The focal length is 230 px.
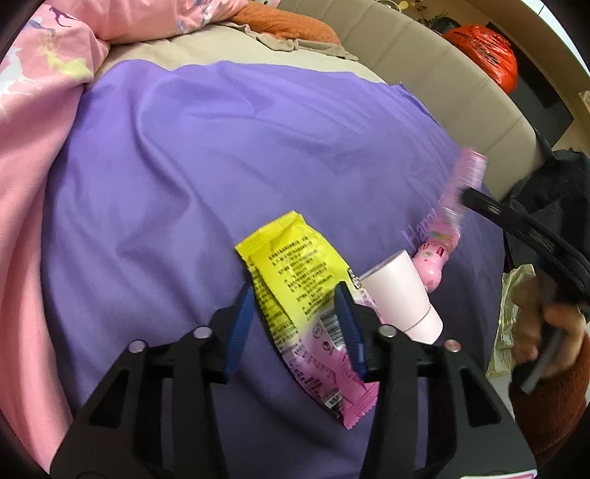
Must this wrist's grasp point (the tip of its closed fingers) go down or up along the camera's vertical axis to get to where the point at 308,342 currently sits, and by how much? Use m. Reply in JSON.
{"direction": "down", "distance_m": 0.023}

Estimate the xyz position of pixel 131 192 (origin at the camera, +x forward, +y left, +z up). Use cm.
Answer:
(12.3, 11.0, 2.9)

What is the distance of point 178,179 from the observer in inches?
5.31

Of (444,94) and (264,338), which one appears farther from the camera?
(444,94)

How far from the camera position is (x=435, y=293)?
0.640ft

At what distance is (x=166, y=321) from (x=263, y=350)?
2.15 inches

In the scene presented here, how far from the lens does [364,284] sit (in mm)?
134

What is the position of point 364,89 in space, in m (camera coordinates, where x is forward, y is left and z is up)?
(0.448, -0.176, 0.357)

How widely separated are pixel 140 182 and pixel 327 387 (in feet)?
0.575

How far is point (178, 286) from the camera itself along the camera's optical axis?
10.9 cm

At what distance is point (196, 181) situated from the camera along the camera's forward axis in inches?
5.72

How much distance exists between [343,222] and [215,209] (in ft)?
0.346

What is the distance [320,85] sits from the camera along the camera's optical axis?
343mm

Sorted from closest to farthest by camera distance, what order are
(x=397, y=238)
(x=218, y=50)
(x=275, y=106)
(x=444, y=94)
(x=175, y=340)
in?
(x=175, y=340) < (x=397, y=238) < (x=275, y=106) < (x=218, y=50) < (x=444, y=94)

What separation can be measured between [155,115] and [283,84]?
0.211 metres

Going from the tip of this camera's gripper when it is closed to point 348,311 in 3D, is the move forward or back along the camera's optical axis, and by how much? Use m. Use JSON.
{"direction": "back", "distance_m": 0.038}

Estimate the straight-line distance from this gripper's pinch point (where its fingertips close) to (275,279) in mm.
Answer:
20

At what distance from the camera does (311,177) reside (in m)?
0.198

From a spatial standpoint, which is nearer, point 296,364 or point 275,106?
point 296,364

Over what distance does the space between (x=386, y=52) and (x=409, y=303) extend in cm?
95.8

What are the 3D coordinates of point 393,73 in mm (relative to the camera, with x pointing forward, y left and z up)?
(646, -394, 628)

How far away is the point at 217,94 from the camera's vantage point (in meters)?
0.207

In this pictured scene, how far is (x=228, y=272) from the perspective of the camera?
4.87 inches

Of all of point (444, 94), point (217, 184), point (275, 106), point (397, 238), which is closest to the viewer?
point (217, 184)

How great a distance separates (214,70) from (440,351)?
0.383m

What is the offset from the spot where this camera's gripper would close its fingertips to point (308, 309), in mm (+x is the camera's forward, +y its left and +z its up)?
(-15, -9, -5)
